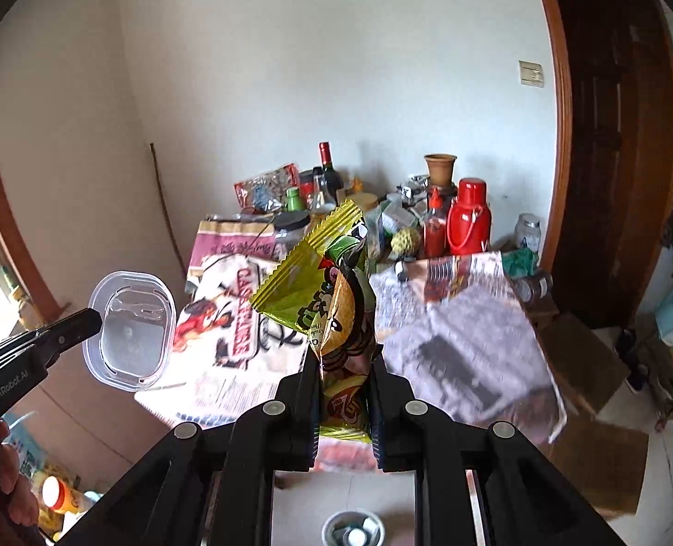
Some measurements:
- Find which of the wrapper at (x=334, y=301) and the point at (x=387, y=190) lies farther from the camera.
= point at (x=387, y=190)
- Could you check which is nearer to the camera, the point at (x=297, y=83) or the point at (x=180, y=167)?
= point at (x=297, y=83)
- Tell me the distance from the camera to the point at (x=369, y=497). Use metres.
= 0.793
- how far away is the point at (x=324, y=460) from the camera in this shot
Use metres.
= 0.409
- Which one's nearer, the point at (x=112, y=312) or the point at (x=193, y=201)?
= point at (x=112, y=312)
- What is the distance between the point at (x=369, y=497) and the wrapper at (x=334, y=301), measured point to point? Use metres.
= 1.061
